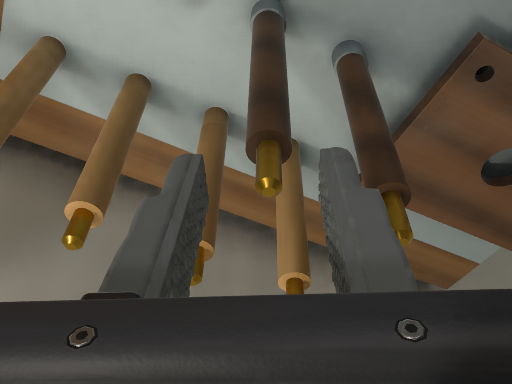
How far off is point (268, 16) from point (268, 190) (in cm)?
14.2

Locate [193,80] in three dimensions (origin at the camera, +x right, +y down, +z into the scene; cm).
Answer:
(-4.4, -7.8, 32.3)

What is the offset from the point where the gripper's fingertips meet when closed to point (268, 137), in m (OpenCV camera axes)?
(0.003, -0.016, 0.020)

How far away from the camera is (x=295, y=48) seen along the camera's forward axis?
306mm

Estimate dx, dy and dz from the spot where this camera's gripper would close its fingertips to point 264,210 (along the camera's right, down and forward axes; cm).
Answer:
(0.5, 2.3, 25.4)

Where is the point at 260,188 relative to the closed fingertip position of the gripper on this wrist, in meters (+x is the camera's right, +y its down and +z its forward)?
(-0.001, 0.005, 0.004)

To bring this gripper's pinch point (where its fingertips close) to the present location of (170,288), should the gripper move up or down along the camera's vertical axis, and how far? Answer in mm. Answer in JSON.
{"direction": "down", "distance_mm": 28}

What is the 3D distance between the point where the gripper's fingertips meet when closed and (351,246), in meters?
0.061

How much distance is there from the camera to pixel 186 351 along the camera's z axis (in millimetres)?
68

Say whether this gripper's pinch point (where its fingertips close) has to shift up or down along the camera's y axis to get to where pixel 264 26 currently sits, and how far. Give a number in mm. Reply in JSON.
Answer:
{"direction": "up", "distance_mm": 86}

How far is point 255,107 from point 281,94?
0.62 inches

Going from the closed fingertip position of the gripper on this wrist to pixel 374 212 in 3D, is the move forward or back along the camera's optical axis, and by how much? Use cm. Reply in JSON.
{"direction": "back", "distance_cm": 4.4}

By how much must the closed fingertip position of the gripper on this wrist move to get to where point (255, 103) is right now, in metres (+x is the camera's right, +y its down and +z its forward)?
(-0.003, -0.032, 0.036)

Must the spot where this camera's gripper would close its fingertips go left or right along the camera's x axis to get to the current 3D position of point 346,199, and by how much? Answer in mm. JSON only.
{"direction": "right", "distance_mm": 22}

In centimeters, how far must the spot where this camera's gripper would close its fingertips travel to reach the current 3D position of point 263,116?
3.5

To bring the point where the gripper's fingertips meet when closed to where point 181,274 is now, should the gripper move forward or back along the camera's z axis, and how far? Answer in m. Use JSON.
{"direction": "back", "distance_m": 0.047}

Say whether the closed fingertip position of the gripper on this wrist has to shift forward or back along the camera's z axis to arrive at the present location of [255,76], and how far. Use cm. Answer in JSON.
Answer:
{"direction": "forward", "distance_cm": 5.5}

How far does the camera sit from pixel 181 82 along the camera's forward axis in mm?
325

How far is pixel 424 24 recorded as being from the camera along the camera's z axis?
0.965 ft
